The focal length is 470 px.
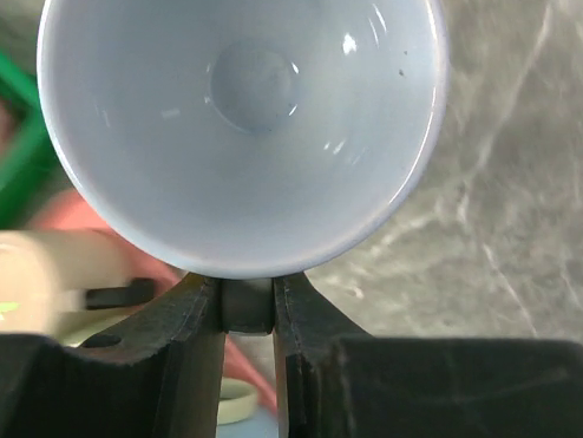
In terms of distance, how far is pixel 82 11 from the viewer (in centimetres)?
9.4

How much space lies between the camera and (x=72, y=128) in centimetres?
9.8

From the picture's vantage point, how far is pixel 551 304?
31.2 centimetres

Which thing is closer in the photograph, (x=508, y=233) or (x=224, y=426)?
(x=224, y=426)

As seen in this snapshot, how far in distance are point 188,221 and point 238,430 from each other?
0.716 feet

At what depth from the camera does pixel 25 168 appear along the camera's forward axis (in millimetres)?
331

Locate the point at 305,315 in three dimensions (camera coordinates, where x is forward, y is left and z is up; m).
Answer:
(0.089, -0.002, -0.018)

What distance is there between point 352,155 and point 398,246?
228 millimetres

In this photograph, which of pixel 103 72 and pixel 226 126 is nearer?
pixel 103 72

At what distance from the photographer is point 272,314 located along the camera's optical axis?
0.119 metres

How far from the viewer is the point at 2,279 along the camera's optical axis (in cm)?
27.7

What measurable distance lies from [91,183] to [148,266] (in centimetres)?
26.2

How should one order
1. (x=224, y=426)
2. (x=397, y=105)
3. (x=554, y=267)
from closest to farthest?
(x=397, y=105), (x=224, y=426), (x=554, y=267)

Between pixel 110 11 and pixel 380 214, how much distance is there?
74mm

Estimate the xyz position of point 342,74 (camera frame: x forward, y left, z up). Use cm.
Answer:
(11.7, -1.3, 3.6)

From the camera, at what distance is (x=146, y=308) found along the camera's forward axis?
0.092m

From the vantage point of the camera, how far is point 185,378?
71mm

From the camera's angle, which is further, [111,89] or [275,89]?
[275,89]

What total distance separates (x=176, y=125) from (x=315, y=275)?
22.8 centimetres

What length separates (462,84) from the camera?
1.075 feet

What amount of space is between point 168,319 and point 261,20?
0.081 m

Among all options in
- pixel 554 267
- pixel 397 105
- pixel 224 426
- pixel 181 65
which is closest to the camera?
pixel 397 105

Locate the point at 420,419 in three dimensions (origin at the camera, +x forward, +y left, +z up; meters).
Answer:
(0.032, -0.009, -0.013)
